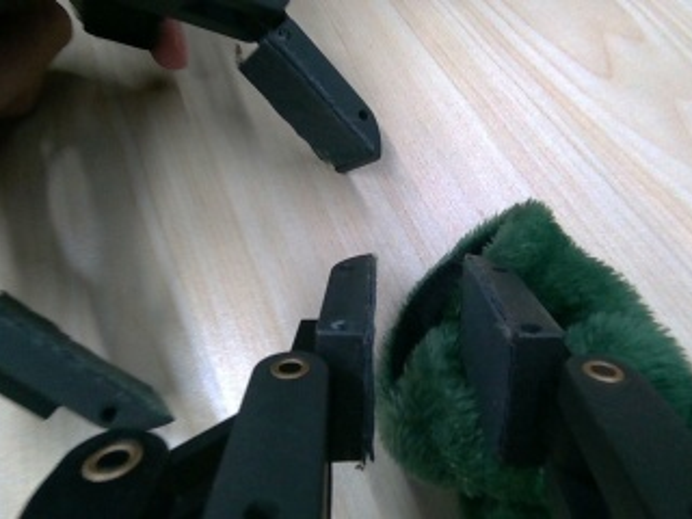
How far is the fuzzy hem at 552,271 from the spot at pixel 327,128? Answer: Approx. 7.2 centimetres.
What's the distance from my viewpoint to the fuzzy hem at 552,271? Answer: Approx. 8.6 centimetres.
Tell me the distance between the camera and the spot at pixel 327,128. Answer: Approx. 12.9 centimetres.
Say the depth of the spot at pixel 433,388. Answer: Approx. 8.3 centimetres.
